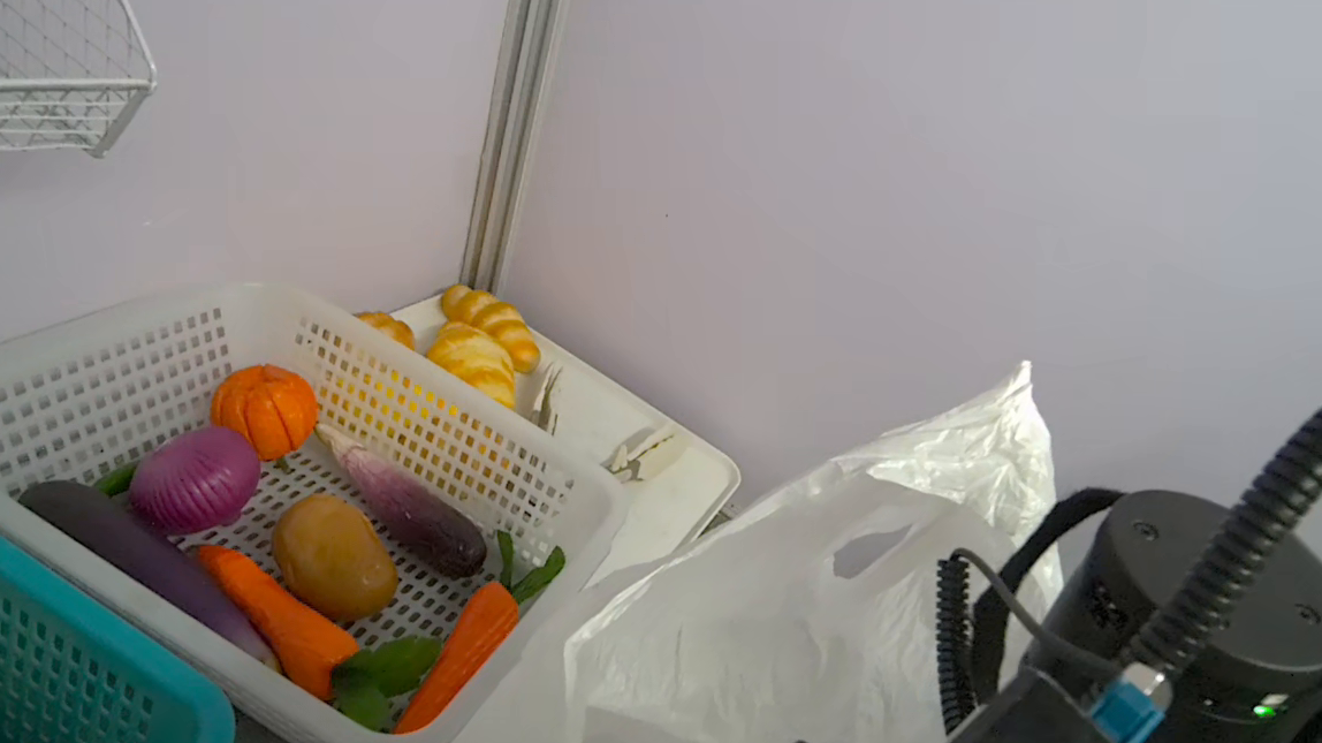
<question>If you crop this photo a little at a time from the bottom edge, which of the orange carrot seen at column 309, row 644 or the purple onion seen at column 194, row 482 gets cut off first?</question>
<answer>the orange carrot</answer>
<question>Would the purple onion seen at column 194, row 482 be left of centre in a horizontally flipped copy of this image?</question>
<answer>no</answer>
